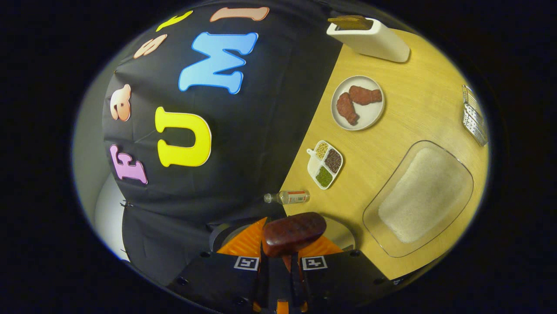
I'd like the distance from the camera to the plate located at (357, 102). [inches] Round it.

The camera is 14 in from the plate located at (357, 102).

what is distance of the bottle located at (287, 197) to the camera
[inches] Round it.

Its depth is about 23 in.

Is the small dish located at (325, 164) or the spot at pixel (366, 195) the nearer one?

The spot at pixel (366, 195), by the look of it.

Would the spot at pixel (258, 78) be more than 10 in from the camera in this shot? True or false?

True

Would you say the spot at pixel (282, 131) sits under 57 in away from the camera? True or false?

True

